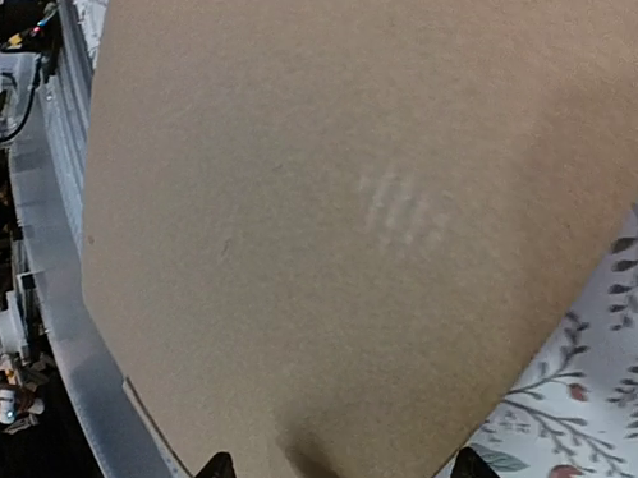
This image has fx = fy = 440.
How far does the camera sit from the point at column 321, row 335? Answer in cm. Round it.
=> 15
Find the distance between the point at column 400, row 312 and the camera. Answer in cm. Round it.
=> 13
depth of the point at column 15, row 139
Answer in cm. Round it.
=> 70
Taking depth into account, what's the distance between the point at column 400, row 312 and the point at column 15, row 139? Answer in cm. Round it.
=> 88
distance from camera to the point at column 342, row 33? Answer in cm. Round it.
=> 13
What distance is there between the point at column 342, row 33 and the point at column 317, row 0? Answer in cm. Round it.
=> 2
